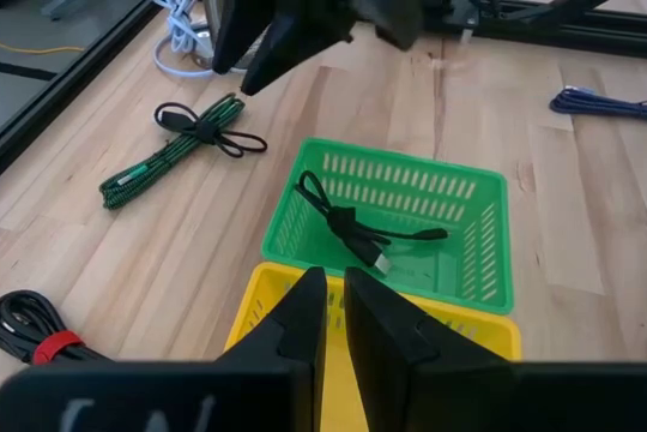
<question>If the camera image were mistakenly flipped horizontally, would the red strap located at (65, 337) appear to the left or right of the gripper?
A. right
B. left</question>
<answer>A. right</answer>
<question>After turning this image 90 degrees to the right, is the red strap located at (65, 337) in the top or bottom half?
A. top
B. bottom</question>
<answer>A. top</answer>
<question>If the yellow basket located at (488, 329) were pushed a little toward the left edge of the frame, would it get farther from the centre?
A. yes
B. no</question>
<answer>B. no</answer>
